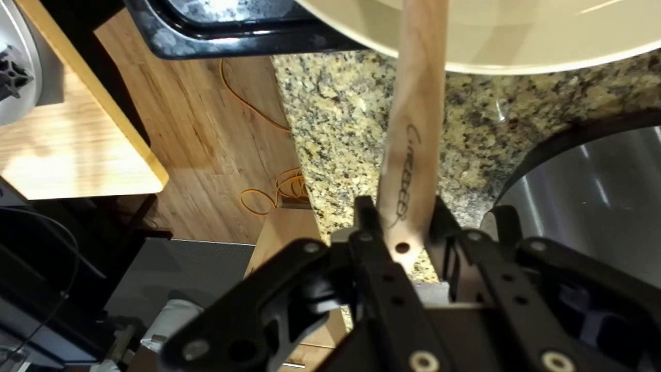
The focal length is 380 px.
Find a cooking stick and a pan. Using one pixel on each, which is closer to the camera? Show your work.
Cooking stick: at (415, 129), depth ~ 14.0 cm
Pan: at (568, 42), depth ~ 17.6 cm
Comparison: 14.0 < 17.6
Closer: cooking stick
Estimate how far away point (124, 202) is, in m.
2.16
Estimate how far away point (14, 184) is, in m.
0.50
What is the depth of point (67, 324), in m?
1.67
